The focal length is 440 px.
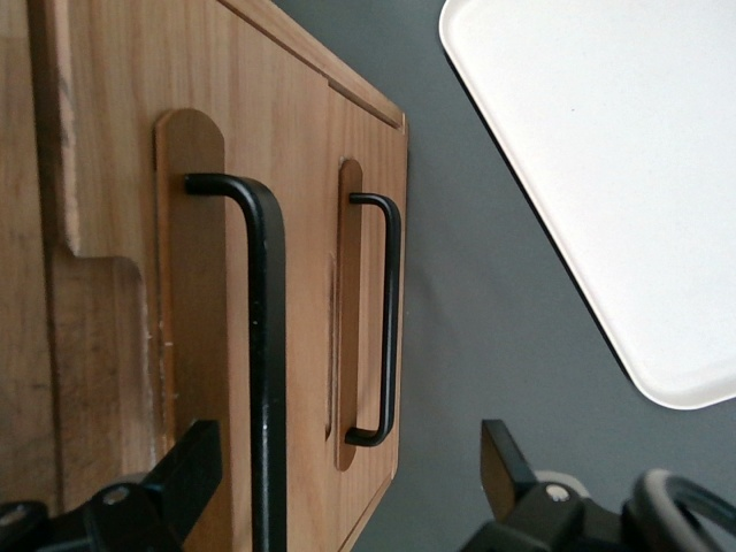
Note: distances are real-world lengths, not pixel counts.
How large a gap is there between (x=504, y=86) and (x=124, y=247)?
0.329 m

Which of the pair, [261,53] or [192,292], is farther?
[261,53]

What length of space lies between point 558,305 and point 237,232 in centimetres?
28.5

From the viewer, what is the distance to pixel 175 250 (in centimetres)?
14.6

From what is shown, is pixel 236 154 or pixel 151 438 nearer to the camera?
pixel 151 438

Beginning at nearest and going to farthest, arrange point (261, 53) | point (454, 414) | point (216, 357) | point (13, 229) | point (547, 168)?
point (13, 229), point (216, 357), point (261, 53), point (547, 168), point (454, 414)

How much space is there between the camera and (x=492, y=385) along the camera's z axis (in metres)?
0.394

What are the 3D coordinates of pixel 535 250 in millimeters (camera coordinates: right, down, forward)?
(135, -22, 369)

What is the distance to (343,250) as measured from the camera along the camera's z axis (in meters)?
0.274

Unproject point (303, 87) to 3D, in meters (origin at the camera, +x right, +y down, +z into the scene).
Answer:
(-0.036, -0.096, 0.223)

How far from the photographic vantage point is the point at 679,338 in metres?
0.338

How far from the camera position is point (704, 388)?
1.102 ft

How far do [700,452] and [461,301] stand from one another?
217mm

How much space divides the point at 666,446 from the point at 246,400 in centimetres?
34.2

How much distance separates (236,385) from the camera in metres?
0.178

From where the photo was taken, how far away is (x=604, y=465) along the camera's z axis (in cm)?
36.8

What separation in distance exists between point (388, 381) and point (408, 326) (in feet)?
0.390

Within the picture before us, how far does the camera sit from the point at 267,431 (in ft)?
0.483

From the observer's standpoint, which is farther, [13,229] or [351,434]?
[351,434]

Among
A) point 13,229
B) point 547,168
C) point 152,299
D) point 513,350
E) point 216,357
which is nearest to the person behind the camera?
point 13,229

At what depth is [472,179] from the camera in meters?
0.380

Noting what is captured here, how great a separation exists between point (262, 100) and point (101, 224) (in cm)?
9.6

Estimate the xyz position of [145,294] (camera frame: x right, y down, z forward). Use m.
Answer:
(-0.073, 0.006, 0.141)
